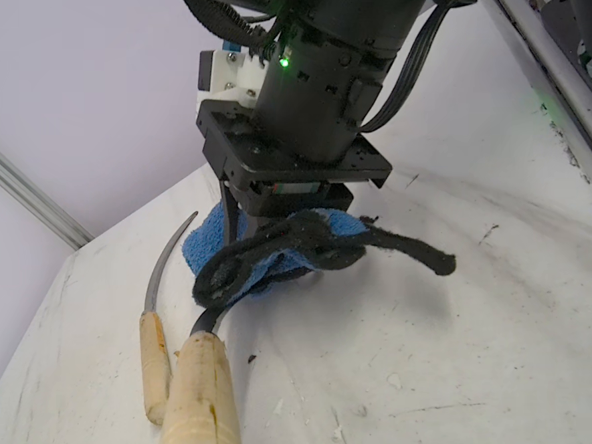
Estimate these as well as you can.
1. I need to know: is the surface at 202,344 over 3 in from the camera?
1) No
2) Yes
2
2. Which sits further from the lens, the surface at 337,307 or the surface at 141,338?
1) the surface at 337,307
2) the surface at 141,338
2
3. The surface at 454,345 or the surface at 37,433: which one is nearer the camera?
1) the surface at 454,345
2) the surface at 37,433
1
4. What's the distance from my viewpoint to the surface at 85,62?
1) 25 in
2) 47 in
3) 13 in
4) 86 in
1
